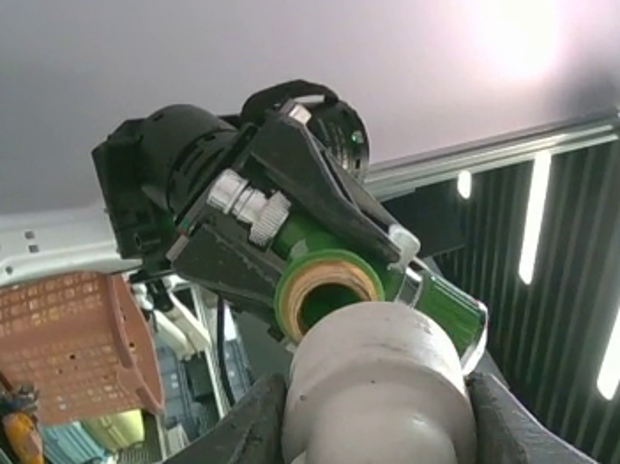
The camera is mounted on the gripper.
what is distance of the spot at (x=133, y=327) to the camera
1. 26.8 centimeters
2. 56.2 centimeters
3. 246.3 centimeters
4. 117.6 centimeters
4
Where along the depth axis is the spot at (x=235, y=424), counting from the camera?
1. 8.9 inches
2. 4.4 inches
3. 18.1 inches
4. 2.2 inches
2
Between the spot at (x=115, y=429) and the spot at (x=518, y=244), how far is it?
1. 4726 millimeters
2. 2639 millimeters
2
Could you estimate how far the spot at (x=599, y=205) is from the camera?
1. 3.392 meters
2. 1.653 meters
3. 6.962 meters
1
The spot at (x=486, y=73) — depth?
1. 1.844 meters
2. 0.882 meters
2
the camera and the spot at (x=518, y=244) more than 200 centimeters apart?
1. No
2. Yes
2
